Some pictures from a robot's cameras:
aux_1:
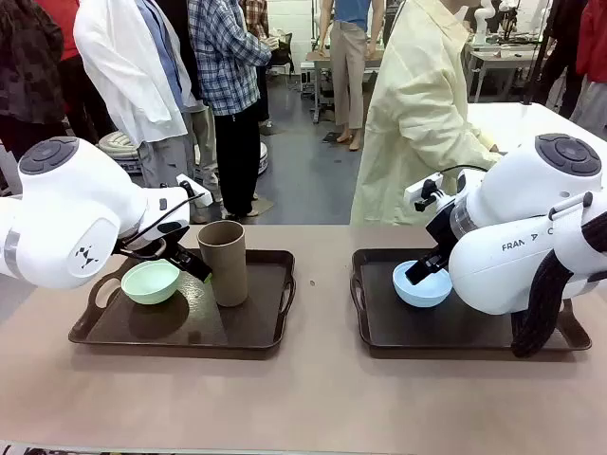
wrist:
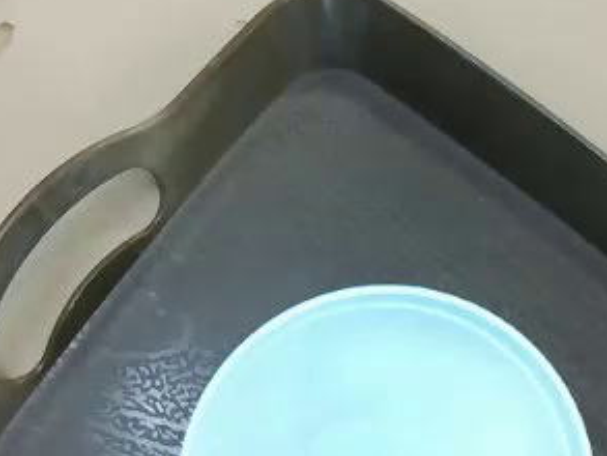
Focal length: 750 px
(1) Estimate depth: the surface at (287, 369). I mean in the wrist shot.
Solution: About 19.0 centimeters
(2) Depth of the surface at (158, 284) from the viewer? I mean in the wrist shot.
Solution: About 25.0 centimeters
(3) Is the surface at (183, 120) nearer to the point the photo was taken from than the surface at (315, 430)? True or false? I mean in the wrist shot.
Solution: False
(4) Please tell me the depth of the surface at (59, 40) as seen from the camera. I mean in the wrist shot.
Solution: About 28.0 centimeters
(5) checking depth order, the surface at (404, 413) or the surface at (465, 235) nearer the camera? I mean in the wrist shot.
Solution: The surface at (404, 413)
